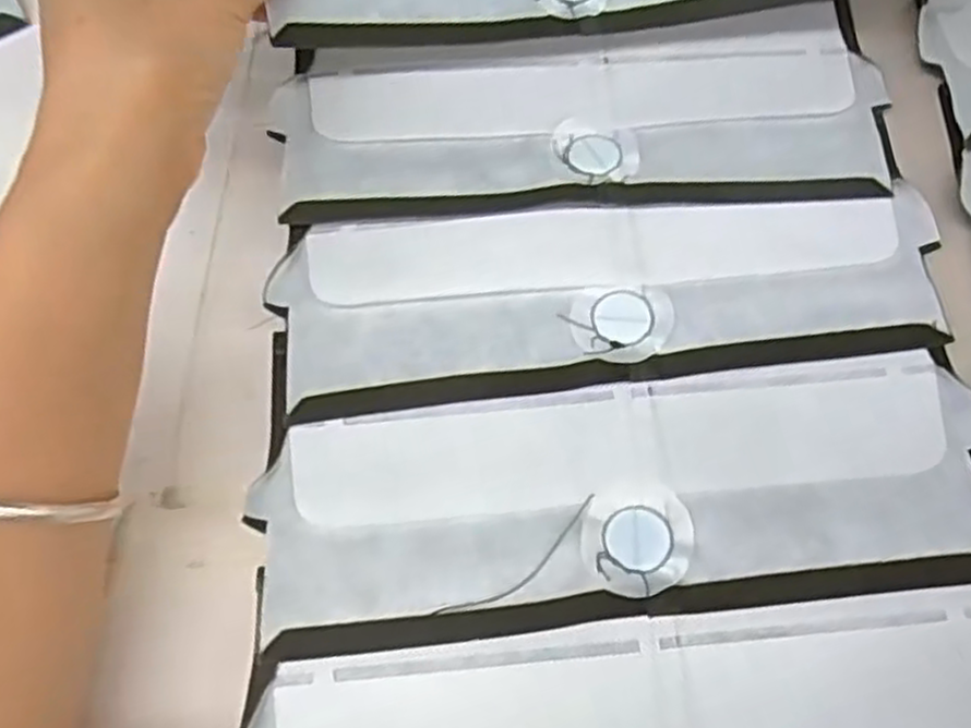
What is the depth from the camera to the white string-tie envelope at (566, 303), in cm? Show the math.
Edges: (263, 303), (936, 223)
Physical size across the view ≈ 24.5 cm
Size in the image = √((936 − 263)² + (303 − 223)²) = 678 px
Focal length ≈ 820 px
Depth = focal length × physical size / size in the image = 820 × 24.5 / 678 = 29.6 cm
